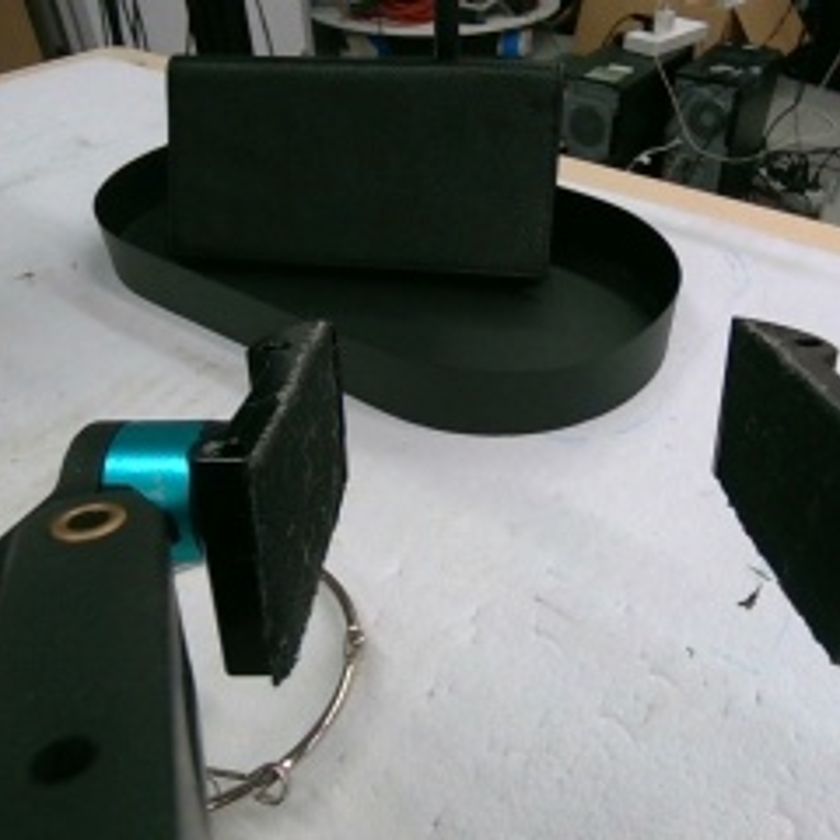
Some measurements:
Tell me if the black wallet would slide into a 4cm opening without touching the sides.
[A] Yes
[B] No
B
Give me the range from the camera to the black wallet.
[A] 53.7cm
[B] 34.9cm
B
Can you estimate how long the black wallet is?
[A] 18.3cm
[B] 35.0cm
A
